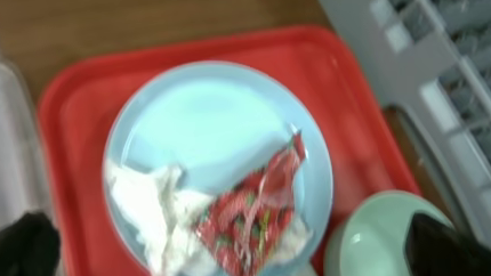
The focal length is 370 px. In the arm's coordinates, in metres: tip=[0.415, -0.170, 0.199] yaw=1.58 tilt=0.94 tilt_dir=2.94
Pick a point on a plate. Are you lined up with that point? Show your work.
Plate: pixel (210, 118)
Going straight down, the gripper lands at: (161, 259)
Offset right in the picture ≈ 0.036 m
Offset up in the picture ≈ 0.117 m
Picture right, in the arm's axes = (cos(yaw), sin(yaw)) = (cos(1.58), sin(1.58)) = (-0.009, 1.000)
Picture up, in the arm's axes = (-sin(yaw), cos(yaw)) = (-1.000, -0.009)
Move = offset right * picture right + offset up * picture up = 0.036 * (-0.009, 1.000) + 0.117 * (-1.000, -0.009) = (-0.117, 0.035) m
Goal = tip + move = (0.415, -0.170) + (-0.117, 0.035) = (0.298, -0.135) m
Length of the move = sqrt((-0.117)^2 + 0.035^2) = 0.122 m
Lined up (within 0.02 m)? 0.122 >= 0.02, so no
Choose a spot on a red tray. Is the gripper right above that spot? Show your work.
Red tray: pixel (298, 54)
Going straight down, the gripper lands at: (161, 259)
Offset right in the picture ≈ 0.126 m
Offset up in the picture ≈ 0.199 m
Picture right, in the arm's axes = (cos(yaw), sin(yaw)) = (cos(1.58), sin(1.58)) = (-0.009, 1.000)
Picture up, in the arm's axes = (-sin(yaw), cos(yaw)) = (-1.000, -0.009)
Move = offset right * picture right + offset up * picture up = 0.126 * (-0.009, 1.000) + 0.199 * (-1.000, -0.009) = (-0.200, 0.124) m
Goal = tip + move = (0.415, -0.170) + (-0.200, 0.124) = (0.215, -0.046) m
Length of the move = sqrt((-0.200)^2 + 0.124^2) = 0.235 m
Lined up (within 0.02 m)? 0.235 >= 0.02, so no
